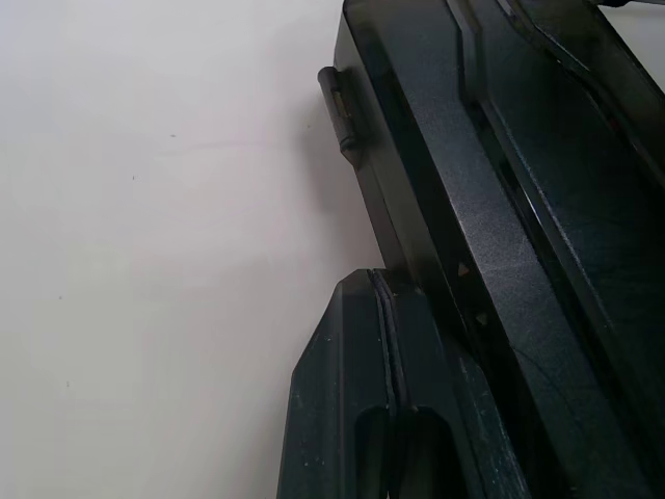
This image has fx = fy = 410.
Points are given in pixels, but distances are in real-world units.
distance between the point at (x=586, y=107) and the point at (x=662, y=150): 1.7 centimeters.
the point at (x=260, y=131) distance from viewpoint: 12.0 centimeters.
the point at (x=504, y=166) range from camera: 7.8 centimeters.
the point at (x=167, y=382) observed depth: 9.0 centimeters.
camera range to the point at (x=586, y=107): 8.9 centimeters.
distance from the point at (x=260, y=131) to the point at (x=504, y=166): 7.1 centimeters.
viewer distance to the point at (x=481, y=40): 9.4 centimeters.
